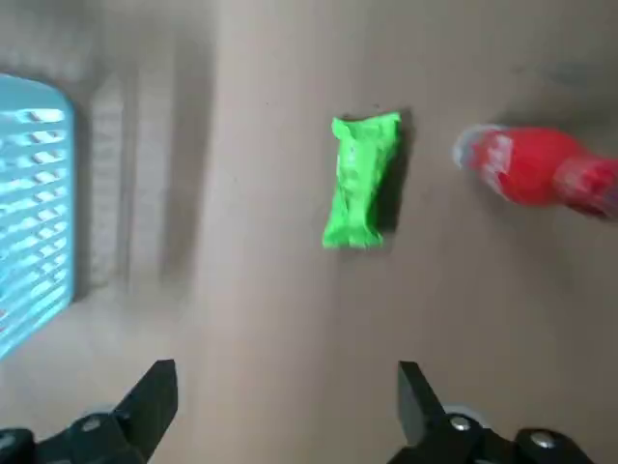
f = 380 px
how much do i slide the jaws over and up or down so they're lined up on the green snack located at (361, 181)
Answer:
5.2cm right; 8.0cm up
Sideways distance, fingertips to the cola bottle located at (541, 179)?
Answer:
14.5cm right
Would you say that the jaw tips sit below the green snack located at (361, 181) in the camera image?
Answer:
Yes
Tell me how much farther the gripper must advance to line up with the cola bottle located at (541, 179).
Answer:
About 7.5cm
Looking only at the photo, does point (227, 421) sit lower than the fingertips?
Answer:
Yes
